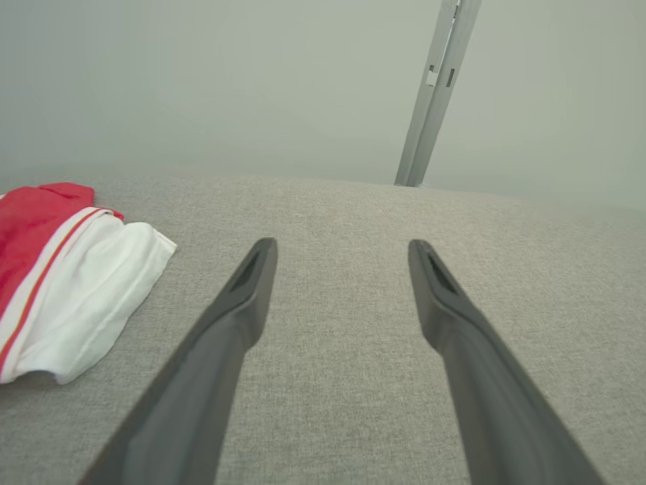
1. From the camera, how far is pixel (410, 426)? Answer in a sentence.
From the viewpoint of this photo, pixel (410, 426) is 19cm away.
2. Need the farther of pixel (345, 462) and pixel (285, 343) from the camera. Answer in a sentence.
Measured from the camera, the farther of pixel (345, 462) and pixel (285, 343) is pixel (285, 343).
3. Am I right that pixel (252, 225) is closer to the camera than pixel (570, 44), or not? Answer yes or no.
yes
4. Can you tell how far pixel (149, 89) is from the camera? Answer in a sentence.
Looking through the camera, pixel (149, 89) is about 63cm away.
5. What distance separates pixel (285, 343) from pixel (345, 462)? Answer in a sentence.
In the real scene, pixel (285, 343) and pixel (345, 462) are separated by 8cm, point to point.
